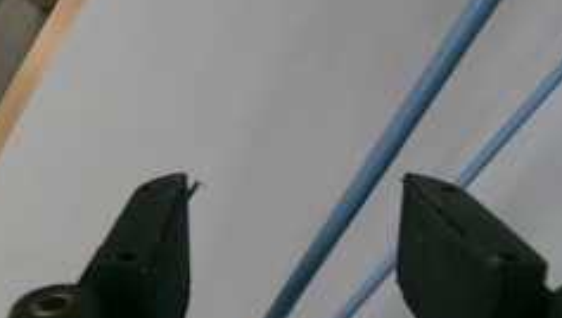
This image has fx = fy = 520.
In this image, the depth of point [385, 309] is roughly 7.7 in.
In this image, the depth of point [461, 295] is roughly 3.2 in.
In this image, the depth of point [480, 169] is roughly 8.0 in.
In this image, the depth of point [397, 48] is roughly 9.9 in.
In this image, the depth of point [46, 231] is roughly 12.6 in.
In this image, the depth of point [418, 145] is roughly 8.7 in.
